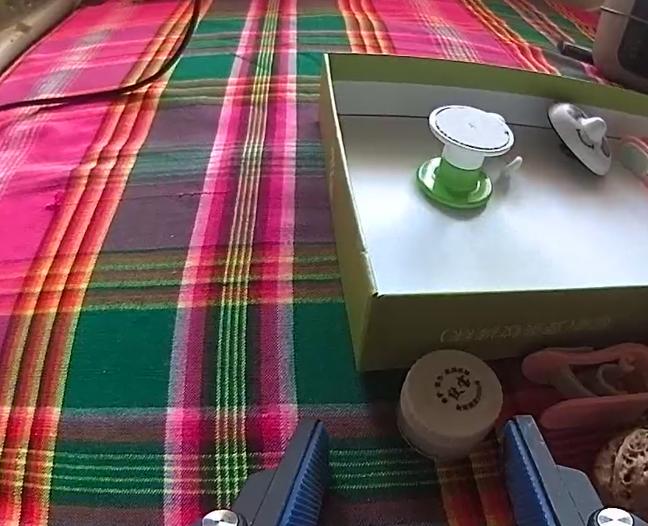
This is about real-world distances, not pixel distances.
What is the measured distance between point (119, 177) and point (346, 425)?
0.483ft

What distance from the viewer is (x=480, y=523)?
0.110 meters

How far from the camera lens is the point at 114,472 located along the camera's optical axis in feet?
0.384

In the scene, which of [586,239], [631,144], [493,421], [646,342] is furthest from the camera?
[631,144]

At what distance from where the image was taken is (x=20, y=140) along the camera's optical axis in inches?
8.74

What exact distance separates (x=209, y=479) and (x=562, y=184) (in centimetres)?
19.8

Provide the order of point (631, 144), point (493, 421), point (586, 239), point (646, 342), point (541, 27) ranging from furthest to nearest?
point (541, 27), point (631, 144), point (586, 239), point (646, 342), point (493, 421)

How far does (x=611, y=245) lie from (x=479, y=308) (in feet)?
0.360

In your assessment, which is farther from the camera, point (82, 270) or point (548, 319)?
point (82, 270)

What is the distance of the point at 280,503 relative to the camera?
3.31 inches

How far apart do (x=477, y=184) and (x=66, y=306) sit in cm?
16.8

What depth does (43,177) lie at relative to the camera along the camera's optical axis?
0.199 metres

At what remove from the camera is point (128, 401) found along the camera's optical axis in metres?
0.132

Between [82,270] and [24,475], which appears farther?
[82,270]

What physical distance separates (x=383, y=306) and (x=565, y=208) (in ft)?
0.426

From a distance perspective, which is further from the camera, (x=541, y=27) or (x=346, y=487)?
(x=541, y=27)

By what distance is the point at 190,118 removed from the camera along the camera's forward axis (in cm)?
23.2

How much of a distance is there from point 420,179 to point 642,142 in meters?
0.142

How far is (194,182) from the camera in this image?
7.80 inches

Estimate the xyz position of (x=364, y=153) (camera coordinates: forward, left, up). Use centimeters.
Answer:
(21.2, -1.7, 4.9)

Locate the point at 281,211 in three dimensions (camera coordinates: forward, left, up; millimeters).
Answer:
(187, 17, 20)

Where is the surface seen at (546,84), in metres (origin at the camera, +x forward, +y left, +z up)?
(0.223, -0.113, 0.098)

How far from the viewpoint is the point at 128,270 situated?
16.5 centimetres
